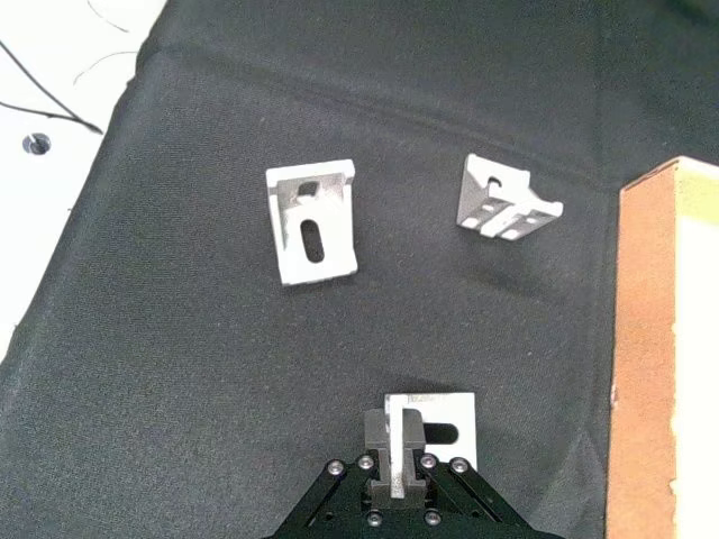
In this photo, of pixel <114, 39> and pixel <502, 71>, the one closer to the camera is pixel <502, 71>.
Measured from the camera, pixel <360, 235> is 21.8 centimetres away.
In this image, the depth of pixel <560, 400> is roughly 21.9 centimetres.
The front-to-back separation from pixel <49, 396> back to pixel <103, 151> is 3.1 centimetres.
